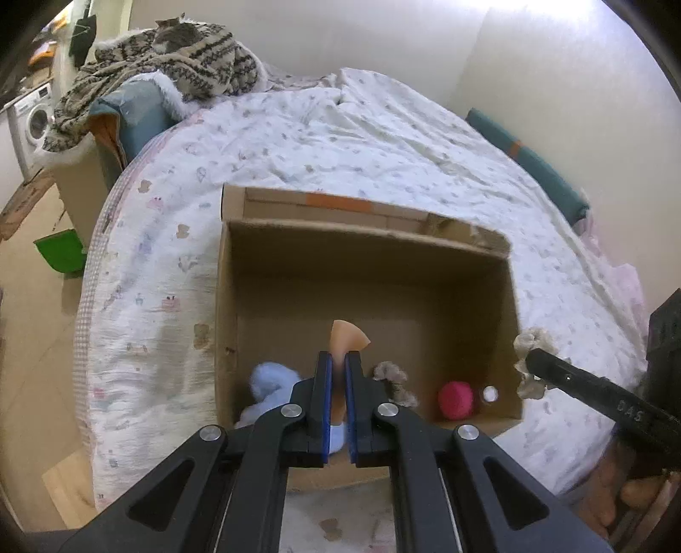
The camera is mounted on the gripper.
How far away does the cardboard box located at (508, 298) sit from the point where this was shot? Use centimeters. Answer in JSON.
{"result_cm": 24.2}
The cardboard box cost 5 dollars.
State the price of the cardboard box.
The cardboard box cost 5 dollars.
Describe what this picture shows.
A black gripper reaches over an open cardboard box holding a few small items, including something light blue and something bright pink, on a surface covered with a white patterned cloth.
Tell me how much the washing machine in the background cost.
I can't tell what it cost from the photo.
